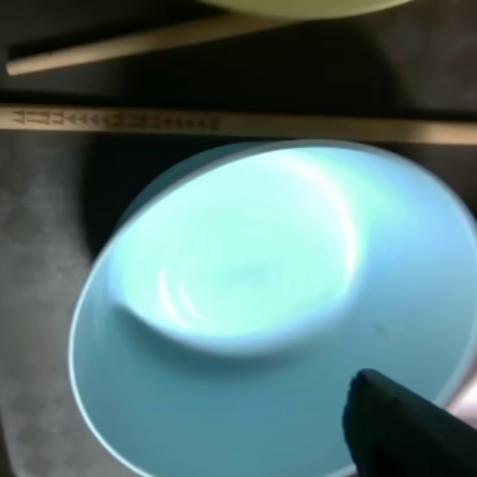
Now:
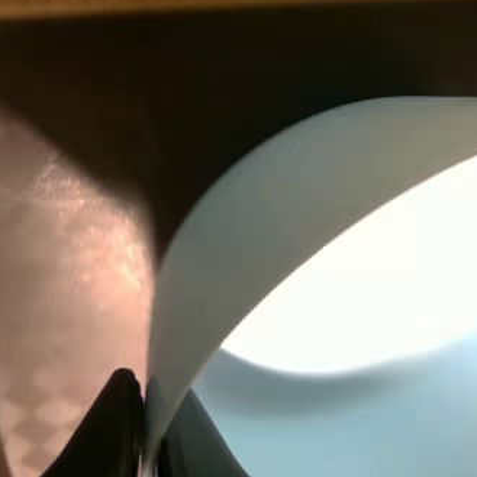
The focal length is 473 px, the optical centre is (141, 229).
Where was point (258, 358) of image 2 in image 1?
[207, 330]
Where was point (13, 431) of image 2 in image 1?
[8, 408]
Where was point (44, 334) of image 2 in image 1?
[35, 315]
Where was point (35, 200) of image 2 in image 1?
[30, 203]
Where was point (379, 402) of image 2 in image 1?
[304, 363]
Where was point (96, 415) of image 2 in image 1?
on the gripper
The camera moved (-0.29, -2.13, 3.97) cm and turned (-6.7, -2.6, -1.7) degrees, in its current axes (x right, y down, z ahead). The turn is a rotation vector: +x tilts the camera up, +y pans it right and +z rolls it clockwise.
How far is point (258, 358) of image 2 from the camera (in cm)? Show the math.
In image 1: (207, 330)
Lens distortion: small
With the camera's turn undone = (207, 330) rotated by (6.7, 2.6, 1.7) degrees = (225, 276)
Parallax in y = 276 - 358 = -82 px
Pixels from centre = 276 - 229 = 47 px
Depth = (focal length * move down - pixels from centre * move ahead) / parallax = (473 * (-2.13) - 47 * 3.97) / (-82) = (-1007.49 - 186.59) / (-82) = -1194.08 / (-82) = 14.6 cm
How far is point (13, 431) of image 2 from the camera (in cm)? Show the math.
In image 1: (8, 408)
Lens distortion: small
With the camera's turn undone = (8, 408) rotated by (6.7, 2.6, 1.7) degrees = (31, 342)
Parallax in y = 342 - 431 = -89 px
Pixels from centre = 342 - 229 = 113 px
Depth = (focal length * move down - pixels from centre * move ahead) / parallax = (473 * (-2.13) - 113 * 3.97) / (-89) = (-1007.49 - 448.61) / (-89) = -1456.1 / (-89) = 16.4 cm
